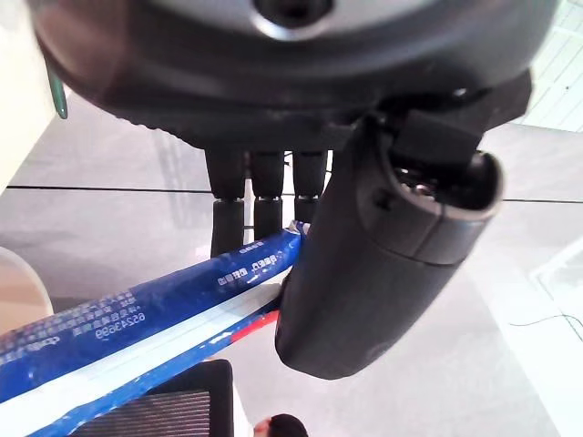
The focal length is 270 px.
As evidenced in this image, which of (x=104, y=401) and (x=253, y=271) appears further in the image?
(x=253, y=271)

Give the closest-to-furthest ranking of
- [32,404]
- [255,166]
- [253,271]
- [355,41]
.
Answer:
[355,41] < [32,404] < [253,271] < [255,166]

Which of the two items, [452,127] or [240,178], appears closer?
[452,127]

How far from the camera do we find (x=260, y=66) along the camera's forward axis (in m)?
0.044

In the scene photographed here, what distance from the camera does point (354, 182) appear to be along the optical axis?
54 mm

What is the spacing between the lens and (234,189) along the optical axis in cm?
13.7

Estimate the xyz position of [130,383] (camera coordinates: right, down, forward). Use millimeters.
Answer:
(-45, 43, 76)

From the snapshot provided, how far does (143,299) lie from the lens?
8.4cm

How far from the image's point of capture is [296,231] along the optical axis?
0.415 ft

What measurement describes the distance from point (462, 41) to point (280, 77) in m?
0.028

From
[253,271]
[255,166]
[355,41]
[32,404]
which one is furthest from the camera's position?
[255,166]

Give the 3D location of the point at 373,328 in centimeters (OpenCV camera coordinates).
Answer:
(2.0, 2.5, 6.8)

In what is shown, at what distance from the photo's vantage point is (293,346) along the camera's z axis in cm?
8.5

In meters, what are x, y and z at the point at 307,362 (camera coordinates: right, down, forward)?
(0.005, 0.042, 0.085)

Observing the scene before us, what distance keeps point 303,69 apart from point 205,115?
2.2cm

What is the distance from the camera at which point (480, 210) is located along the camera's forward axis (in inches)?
1.99

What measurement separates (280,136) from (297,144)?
1.2 centimetres

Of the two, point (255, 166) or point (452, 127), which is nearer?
point (452, 127)

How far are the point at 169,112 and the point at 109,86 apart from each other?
11mm

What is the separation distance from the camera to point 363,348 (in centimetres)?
7.4

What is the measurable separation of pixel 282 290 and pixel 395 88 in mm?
77

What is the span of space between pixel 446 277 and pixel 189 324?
73 mm

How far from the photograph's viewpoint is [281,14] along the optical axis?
0.127ft
